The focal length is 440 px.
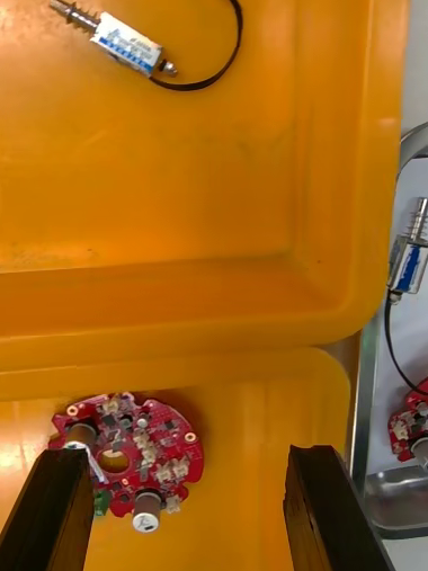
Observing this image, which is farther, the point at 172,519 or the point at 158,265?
the point at 172,519

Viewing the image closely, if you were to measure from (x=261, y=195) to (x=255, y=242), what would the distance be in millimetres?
26

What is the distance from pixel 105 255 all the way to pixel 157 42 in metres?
0.11

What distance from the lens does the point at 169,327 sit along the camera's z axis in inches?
7.12

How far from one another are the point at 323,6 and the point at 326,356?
152 mm

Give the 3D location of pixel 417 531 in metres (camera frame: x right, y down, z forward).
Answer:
(0.129, 0.156, 0.298)

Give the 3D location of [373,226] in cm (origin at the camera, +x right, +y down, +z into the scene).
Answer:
(6.4, -2.4, 17.9)

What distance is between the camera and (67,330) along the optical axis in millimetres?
175

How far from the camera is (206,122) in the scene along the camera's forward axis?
0.709 ft

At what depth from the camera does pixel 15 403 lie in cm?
25.3

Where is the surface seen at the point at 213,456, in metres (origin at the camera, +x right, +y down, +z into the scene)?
(-0.001, 0.107, 0.286)

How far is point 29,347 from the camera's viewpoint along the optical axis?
17.4 cm

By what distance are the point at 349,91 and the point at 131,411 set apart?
0.649ft

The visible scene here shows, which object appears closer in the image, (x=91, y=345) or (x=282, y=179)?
(x=91, y=345)

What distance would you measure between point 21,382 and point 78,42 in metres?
0.15

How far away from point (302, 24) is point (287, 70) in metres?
0.02

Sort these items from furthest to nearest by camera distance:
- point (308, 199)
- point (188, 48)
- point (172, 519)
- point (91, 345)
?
point (172, 519) → point (308, 199) → point (188, 48) → point (91, 345)

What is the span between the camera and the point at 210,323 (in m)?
0.18

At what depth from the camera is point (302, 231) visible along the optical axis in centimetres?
23.6

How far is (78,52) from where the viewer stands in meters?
0.20

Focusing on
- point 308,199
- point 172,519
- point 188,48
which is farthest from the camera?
point 172,519

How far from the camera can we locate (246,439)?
285 mm

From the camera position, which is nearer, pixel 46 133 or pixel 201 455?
pixel 46 133
